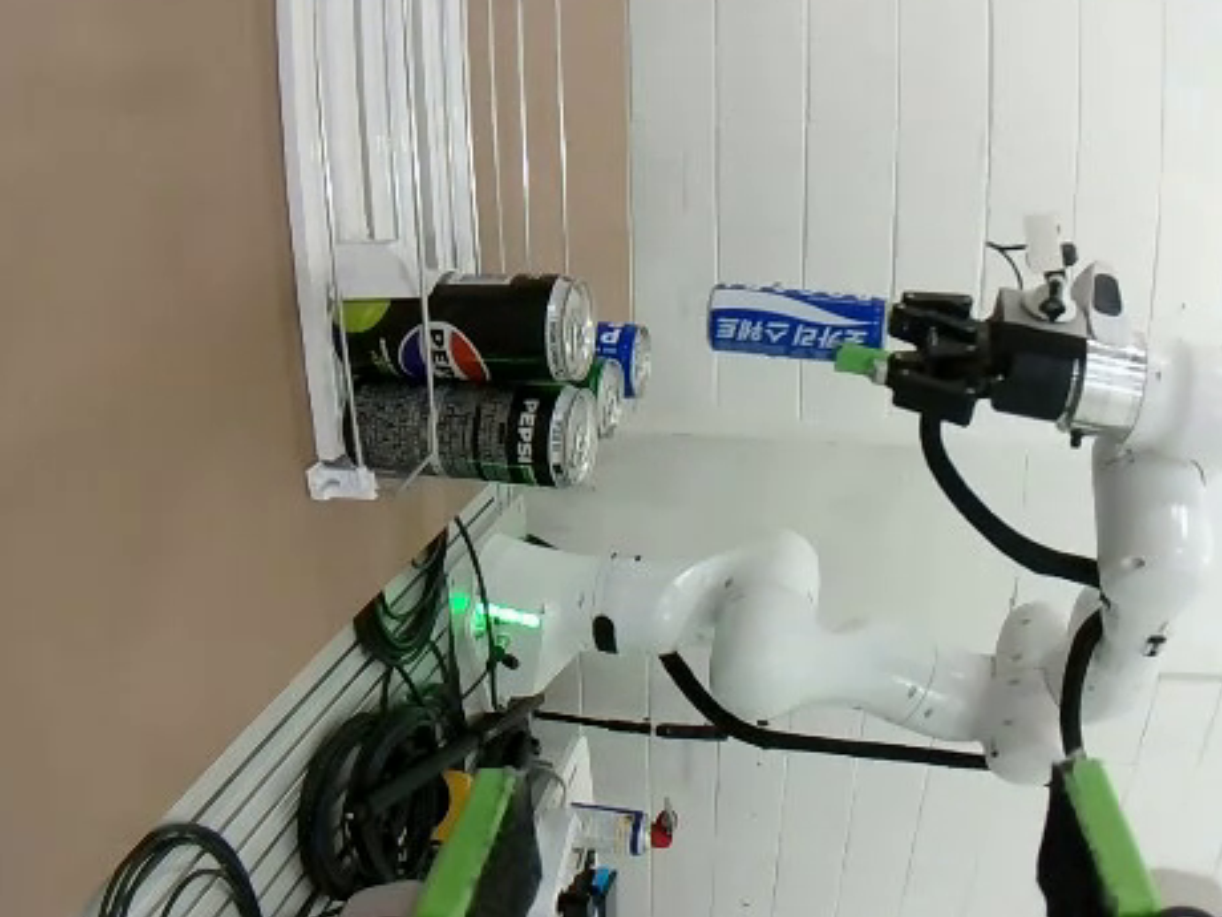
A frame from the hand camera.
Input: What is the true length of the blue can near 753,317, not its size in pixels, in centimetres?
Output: Lengthwise, the blue can near 753,317 comes in at around 13 cm.
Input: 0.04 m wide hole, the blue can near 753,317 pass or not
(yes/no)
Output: No
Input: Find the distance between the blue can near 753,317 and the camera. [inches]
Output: From the lens, the blue can near 753,317 is about 27 in away.
